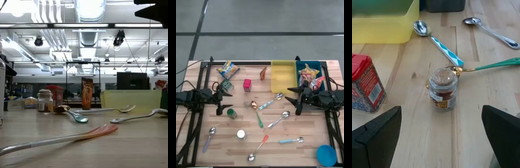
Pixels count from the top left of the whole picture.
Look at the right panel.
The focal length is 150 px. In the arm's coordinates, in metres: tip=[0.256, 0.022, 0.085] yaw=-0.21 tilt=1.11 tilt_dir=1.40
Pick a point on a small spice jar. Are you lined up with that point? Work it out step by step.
Small spice jar: at (442, 88)
Going straight down, the gripper lands at: (444, 159)
Gap right in the picture ≈ 0.003 m
Gap up in the picture ≈ 0.071 m
Picture right, in the arm's axes = (cos(yaw), sin(yaw)) = (cos(-0.21), sin(-0.21)) = (0.978, -0.208)
Picture up, in the arm's axes = (-sin(yaw), cos(yaw)) = (0.208, 0.978)
Move = gap right * picture right + gap up * picture up = 0.003 * (0.978, -0.208) + 0.071 * (0.208, 0.978) = (0.018, 0.069) m
New position = tip + move = (0.256, 0.022) + (0.018, 0.069) = (0.274, 0.091) m
Length of the move = sqrt(0.018^2 + 0.069^2) = 0.071 m
Lined up (within 0.02 m)? 0.071 >= 0.02, so no
